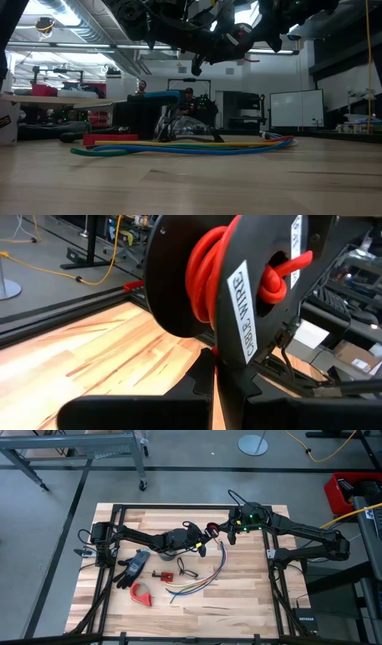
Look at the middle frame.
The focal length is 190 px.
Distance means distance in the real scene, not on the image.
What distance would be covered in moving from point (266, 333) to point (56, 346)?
13.83 inches

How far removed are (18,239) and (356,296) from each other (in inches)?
189.18

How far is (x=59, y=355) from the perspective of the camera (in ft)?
1.012

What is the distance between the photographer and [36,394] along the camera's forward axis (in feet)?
0.815

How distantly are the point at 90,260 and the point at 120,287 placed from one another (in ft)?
2.134

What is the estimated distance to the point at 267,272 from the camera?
7.3cm

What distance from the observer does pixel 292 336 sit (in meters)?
0.409

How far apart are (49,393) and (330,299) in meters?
0.956

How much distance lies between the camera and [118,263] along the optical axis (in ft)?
9.677

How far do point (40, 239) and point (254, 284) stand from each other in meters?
3.585

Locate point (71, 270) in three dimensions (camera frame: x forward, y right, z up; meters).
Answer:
(2.261, -1.435, 0.639)

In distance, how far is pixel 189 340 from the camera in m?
0.475

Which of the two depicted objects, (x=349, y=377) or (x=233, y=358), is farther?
(x=349, y=377)

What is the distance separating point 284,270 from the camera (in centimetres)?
7.6

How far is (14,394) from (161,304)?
11.01 inches

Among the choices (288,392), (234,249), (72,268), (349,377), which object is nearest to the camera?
(234,249)

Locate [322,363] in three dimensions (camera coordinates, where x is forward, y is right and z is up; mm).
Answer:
(2545, 1724, -518)

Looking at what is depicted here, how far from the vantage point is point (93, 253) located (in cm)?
249.7

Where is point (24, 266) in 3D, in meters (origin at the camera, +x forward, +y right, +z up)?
(1.992, -1.751, 0.608)

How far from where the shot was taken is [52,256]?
2376mm

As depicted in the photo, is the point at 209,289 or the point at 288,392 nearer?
the point at 209,289

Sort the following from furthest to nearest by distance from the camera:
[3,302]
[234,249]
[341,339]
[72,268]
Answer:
1. [72,268]
2. [3,302]
3. [341,339]
4. [234,249]

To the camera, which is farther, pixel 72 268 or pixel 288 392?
pixel 72 268
